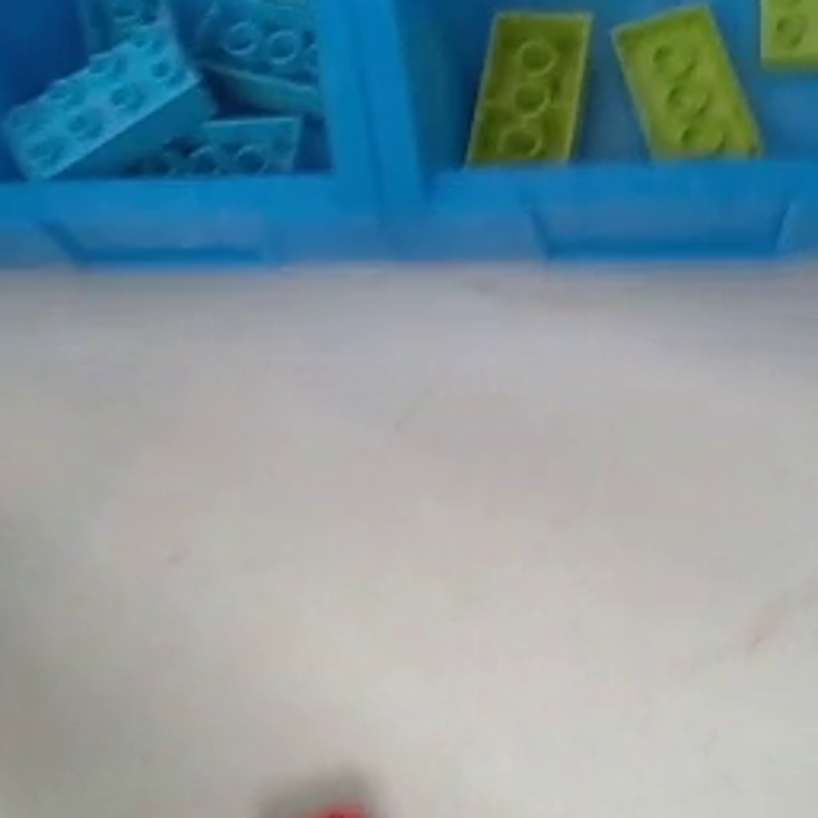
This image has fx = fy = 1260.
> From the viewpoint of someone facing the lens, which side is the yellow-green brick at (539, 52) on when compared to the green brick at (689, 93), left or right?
right
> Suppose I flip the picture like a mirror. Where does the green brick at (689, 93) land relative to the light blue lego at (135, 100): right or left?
left
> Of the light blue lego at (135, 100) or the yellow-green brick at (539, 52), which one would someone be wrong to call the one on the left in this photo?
the yellow-green brick
